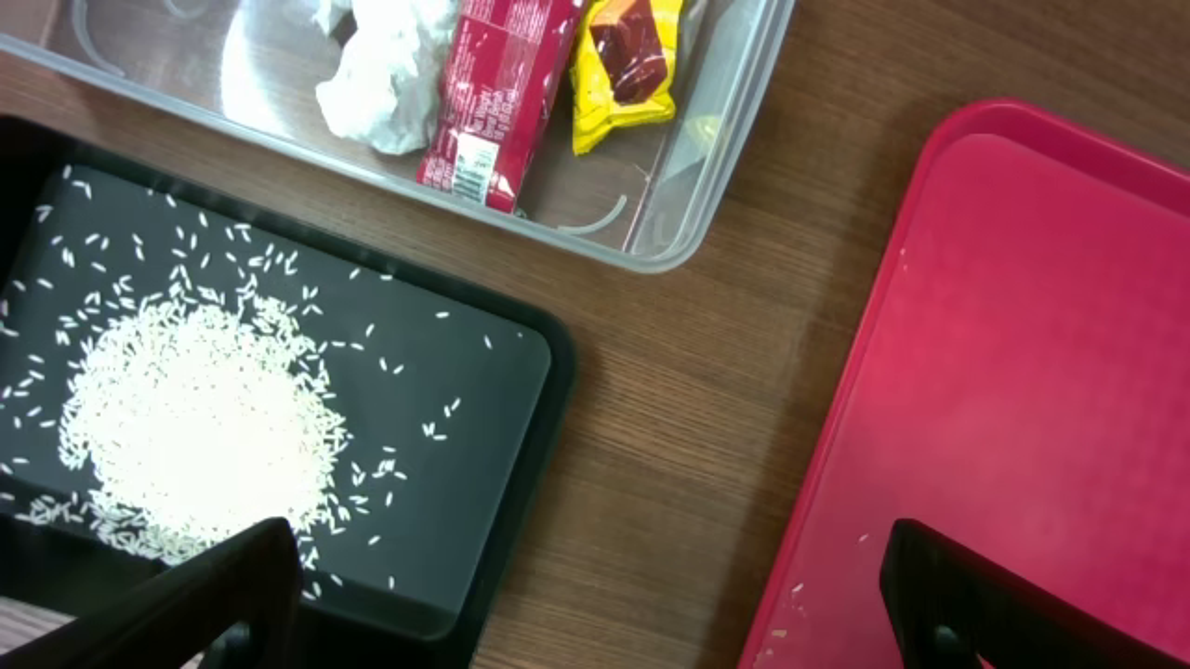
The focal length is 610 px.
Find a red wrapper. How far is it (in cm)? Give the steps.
Pixel: (514, 34)
Opposite edges: (443, 76), (550, 108)
Apparent size = sqrt((550 - 443)^2 + (108 - 76)^2) = 112 px
True size: about 4.7 cm
Distance from the camera = focal length * true size / apparent size = 610 * 4.7 / 112 = 25.6 cm
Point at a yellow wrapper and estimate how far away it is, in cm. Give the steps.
Pixel: (621, 73)
Opposite edges: (571, 77), (672, 77)
Apparent size = 672 - 571 = 101 px
True size: about 4.6 cm
Distance from the camera = focal length * true size / apparent size = 610 * 4.6 / 101 = 27.8 cm
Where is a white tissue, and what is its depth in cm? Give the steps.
Pixel: (378, 101)
Opposite edges: (341, 61), (438, 80)
Apparent size = sqrt((438 - 341)^2 + (80 - 61)^2) = 99 px
True size: about 3.8 cm
Distance from the camera = focal length * true size / apparent size = 610 * 3.8 / 99 = 23.4 cm
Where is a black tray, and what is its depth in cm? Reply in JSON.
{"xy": [64, 573], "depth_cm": 27.3}
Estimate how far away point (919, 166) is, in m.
0.304
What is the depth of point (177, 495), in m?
0.281
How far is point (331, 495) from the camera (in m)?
0.289
